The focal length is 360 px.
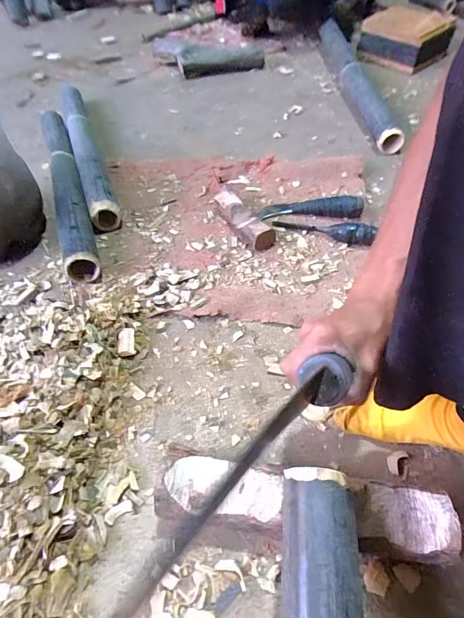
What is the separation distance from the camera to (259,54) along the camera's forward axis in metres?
1.192

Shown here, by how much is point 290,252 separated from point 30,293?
1.493ft

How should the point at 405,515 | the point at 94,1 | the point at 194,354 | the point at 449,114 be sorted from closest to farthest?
the point at 449,114
the point at 405,515
the point at 194,354
the point at 94,1

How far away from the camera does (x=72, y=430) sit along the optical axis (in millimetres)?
440

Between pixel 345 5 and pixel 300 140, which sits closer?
pixel 300 140

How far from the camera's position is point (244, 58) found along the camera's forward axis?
46.28 inches

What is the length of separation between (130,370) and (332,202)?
19.36 inches

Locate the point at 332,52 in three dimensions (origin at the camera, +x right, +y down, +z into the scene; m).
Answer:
(0.309, -0.792, 1.105)

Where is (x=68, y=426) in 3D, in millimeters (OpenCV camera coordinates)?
(-202, 145, 439)

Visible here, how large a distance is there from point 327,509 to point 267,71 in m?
1.221

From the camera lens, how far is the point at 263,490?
0.373 m

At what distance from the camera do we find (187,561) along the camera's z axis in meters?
0.386

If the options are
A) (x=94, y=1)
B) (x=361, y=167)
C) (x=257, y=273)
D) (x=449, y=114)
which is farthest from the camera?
(x=94, y=1)

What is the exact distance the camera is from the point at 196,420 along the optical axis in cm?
48.3

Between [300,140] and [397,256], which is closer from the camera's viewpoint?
[397,256]

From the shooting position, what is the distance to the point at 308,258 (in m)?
0.645

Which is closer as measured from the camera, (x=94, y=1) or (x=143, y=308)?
(x=143, y=308)

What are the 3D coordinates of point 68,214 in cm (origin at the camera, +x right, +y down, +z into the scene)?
(-29.4, -17.0, 64.3)

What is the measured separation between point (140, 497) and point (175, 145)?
79.7 cm

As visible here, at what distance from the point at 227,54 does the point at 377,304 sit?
1198 mm

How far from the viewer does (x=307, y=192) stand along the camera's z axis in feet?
2.489

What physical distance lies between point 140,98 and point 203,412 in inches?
41.00

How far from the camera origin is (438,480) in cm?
43.1
